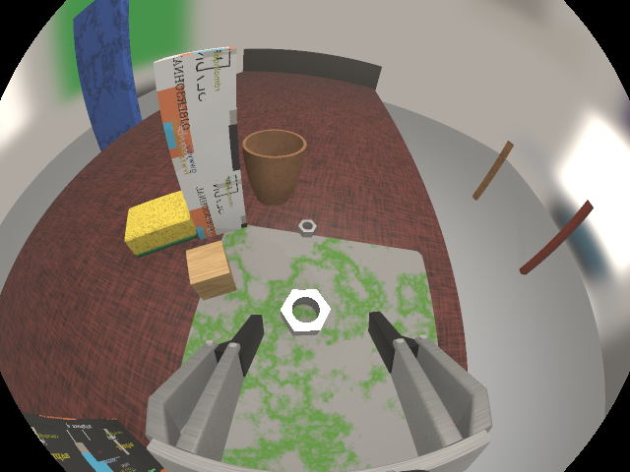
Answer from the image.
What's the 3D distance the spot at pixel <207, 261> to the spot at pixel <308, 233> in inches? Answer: 4.7
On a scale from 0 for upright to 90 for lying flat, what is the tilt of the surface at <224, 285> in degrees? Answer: 0
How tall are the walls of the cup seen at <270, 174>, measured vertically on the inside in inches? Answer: 3.0
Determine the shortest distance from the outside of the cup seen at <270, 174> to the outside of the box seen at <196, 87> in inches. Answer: 0.5
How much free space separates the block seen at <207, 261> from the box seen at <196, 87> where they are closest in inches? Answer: 1.5
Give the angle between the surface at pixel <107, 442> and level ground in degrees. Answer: 90
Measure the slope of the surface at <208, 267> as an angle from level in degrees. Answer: 0
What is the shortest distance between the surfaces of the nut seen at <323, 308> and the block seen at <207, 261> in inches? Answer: 2.0
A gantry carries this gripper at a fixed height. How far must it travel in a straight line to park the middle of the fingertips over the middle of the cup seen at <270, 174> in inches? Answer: 7.7
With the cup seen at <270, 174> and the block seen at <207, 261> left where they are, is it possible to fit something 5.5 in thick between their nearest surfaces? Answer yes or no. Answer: No
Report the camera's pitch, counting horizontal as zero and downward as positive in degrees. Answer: 51
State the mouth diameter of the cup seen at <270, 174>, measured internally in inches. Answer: 2.7
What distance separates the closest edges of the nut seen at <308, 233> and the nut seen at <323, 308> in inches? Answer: 3.0
